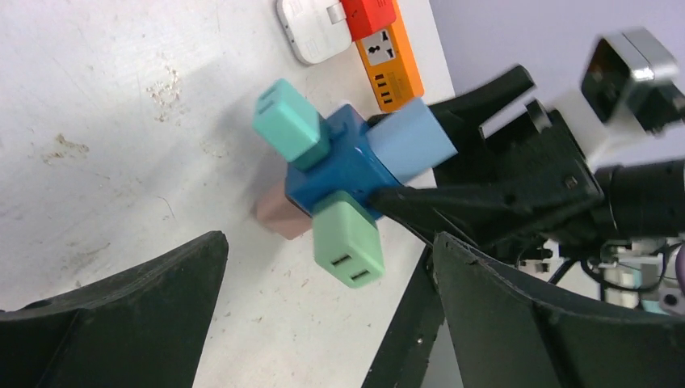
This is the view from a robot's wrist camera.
<question>which direction does the blue cube socket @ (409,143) need to be dragged to reach the teal charger, right or left?</question>
<answer>Left.</answer>
<question>Would moving the gripper ahead by 20 cm leave its fingertips short of the blue cube socket? Answer yes or no.</question>
<answer>No.</answer>
